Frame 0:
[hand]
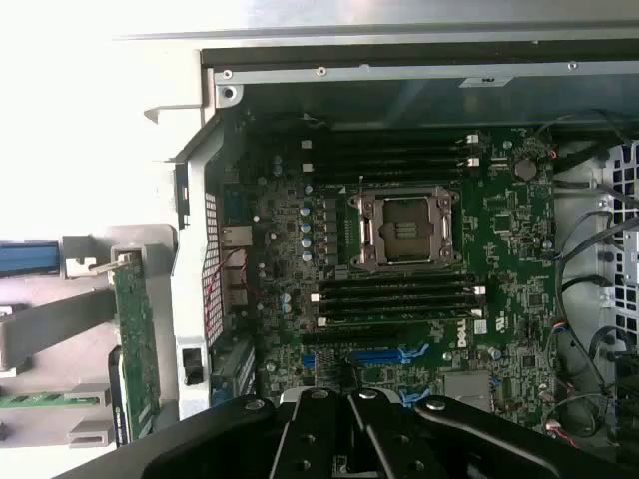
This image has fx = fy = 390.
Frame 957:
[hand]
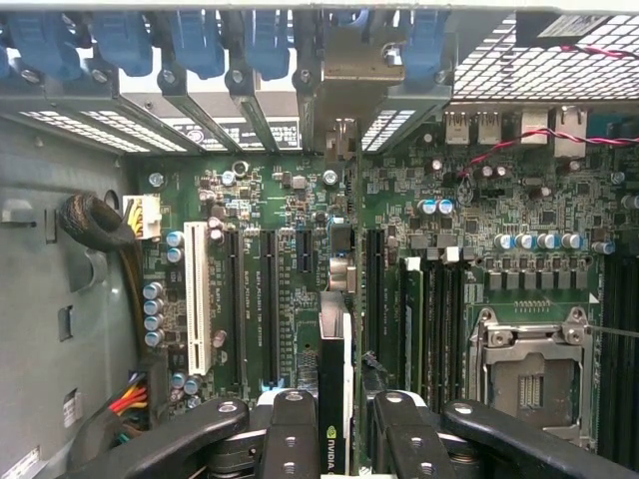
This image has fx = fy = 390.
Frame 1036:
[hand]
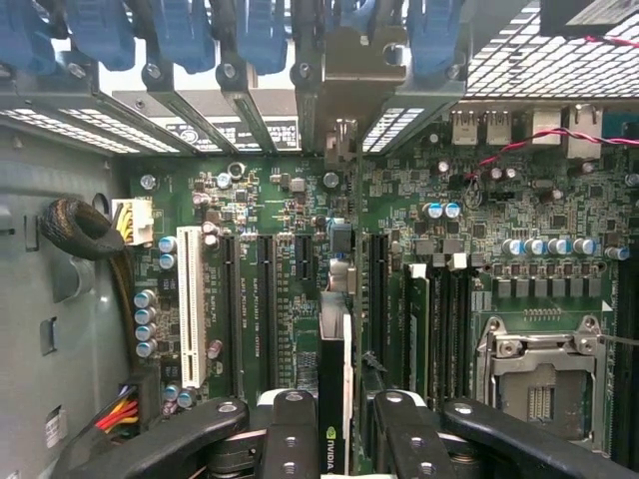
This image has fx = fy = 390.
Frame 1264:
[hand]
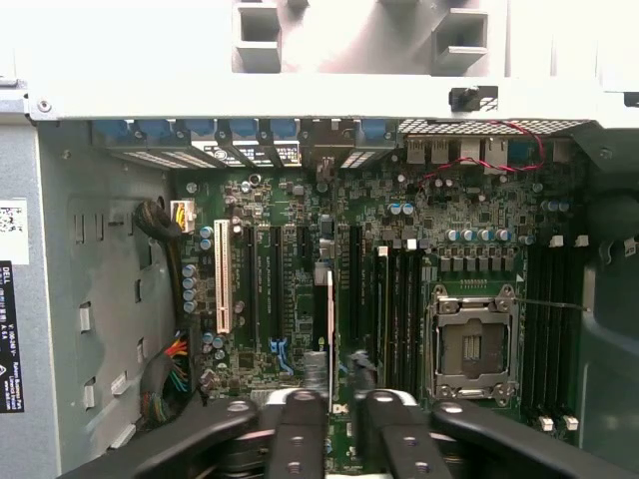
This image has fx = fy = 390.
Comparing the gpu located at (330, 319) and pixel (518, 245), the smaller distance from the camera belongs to the gpu located at (330, 319).
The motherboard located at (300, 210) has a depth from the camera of 31 centimetres.
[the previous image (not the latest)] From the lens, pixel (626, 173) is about 22 centimetres away.
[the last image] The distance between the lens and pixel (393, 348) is 31 centimetres.
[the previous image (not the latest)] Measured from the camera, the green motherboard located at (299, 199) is 22 centimetres away.
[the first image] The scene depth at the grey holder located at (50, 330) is 28 centimetres.
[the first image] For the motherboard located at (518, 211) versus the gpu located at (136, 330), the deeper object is the motherboard.
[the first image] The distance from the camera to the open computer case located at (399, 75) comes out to 21 centimetres.
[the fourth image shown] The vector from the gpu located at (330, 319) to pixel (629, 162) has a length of 21 centimetres.
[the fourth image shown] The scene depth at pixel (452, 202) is 31 centimetres.
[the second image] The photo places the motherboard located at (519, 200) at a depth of 23 centimetres.
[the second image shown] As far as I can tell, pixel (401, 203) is 23 centimetres from the camera.
